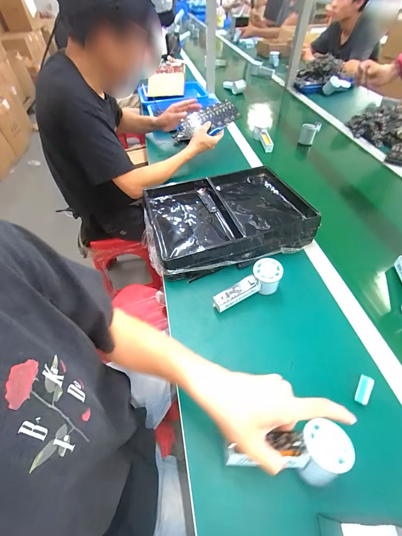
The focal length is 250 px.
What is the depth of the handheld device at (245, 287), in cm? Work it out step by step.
Edge pixels: (218, 312), (280, 263)
Actual span ≈ 16.2 cm
Span in the image = sqrt((280 - 218)^2 + (312 - 263)^2) = 79 px
Distance = focal length * actual span / span in the image = 250 * 16.2 / 79 = 51.3 cm
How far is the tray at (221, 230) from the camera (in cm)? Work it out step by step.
Edge pixels: (155, 249), (318, 212)
Actual span ≈ 43.5 cm
Span in the image = sqrt((318 - 155)^2 + (249 - 212)^2) = 167 px
Distance = focal length * actual span / span in the image = 250 * 43.5 / 167 = 65.1 cm
